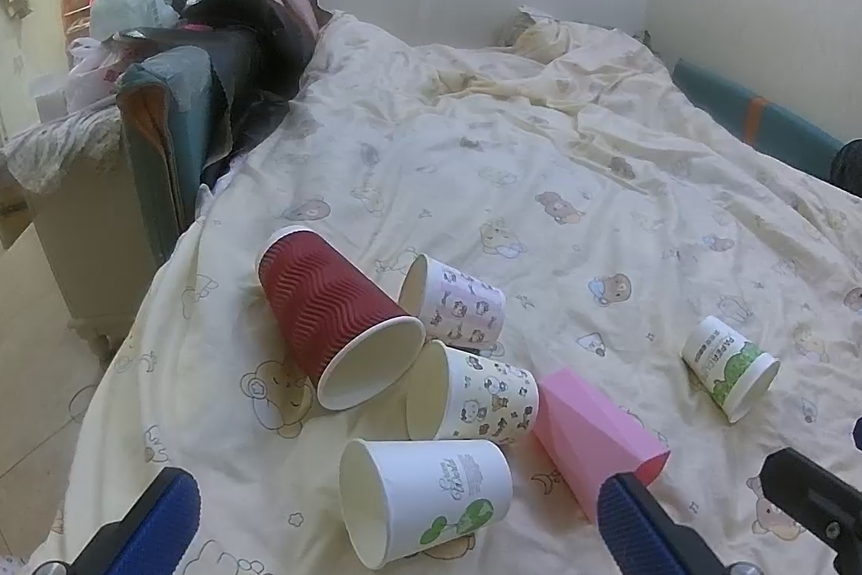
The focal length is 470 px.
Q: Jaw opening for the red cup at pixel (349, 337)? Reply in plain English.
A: For the red cup at pixel (349, 337), the width is 74 mm.
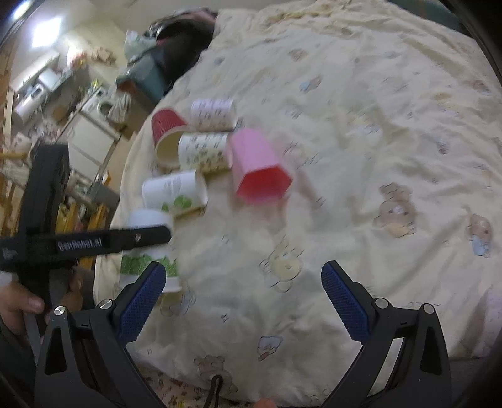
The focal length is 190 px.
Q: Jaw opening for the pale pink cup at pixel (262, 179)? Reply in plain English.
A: For the pale pink cup at pixel (262, 179), the width is 58 mm.
